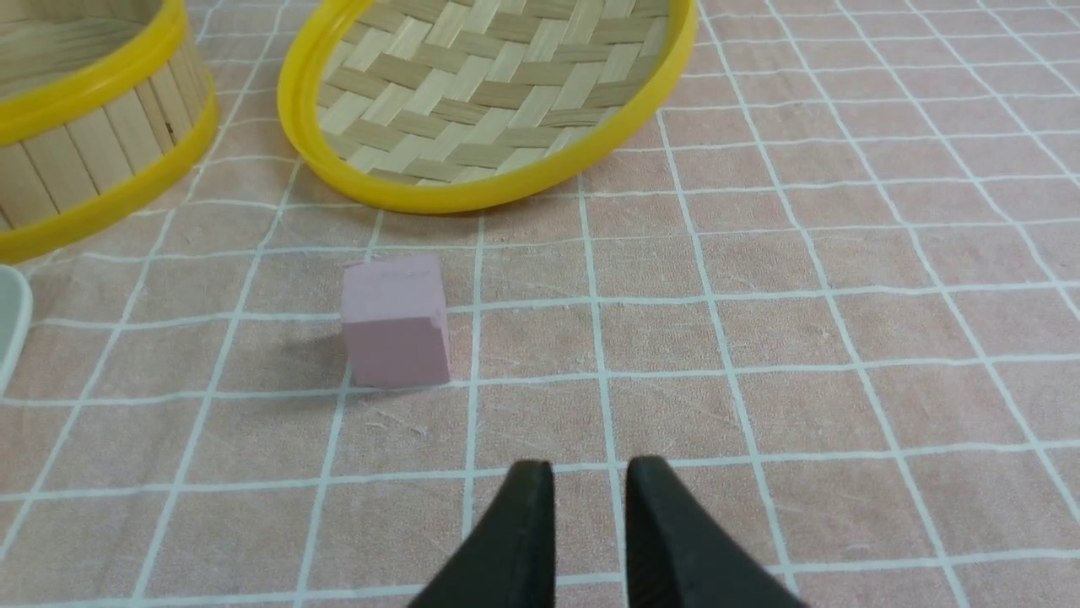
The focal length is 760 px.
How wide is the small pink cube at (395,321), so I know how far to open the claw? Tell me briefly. My estimate is 35 mm.
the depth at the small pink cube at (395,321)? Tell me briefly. It's about 262 mm away.
